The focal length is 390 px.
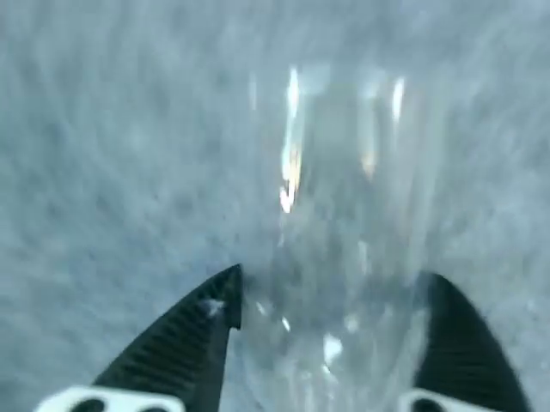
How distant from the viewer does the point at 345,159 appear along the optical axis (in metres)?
0.099

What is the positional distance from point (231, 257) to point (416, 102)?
6.4 cm

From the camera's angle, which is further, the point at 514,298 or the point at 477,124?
the point at 514,298

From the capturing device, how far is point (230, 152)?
10.0 centimetres

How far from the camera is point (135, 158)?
101 mm

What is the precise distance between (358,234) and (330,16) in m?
0.056

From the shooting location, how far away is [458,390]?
7.7cm

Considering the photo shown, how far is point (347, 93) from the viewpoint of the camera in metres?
0.093

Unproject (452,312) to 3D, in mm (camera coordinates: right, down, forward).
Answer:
(42, 27, 98)

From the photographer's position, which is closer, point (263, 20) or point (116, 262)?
point (263, 20)

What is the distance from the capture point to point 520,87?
0.091 m

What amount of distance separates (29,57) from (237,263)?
73 mm

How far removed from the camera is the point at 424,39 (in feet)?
0.286

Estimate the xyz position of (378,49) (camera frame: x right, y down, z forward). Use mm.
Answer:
(21, -36, 88)

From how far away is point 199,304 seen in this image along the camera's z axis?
10.0cm

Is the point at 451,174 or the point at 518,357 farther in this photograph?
the point at 518,357

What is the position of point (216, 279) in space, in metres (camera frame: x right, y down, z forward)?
(-0.019, 0.021, 0.110)

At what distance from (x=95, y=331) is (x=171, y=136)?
0.071 metres

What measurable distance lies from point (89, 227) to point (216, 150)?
0.143 ft

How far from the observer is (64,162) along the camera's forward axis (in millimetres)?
102

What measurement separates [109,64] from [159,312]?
0.072 metres
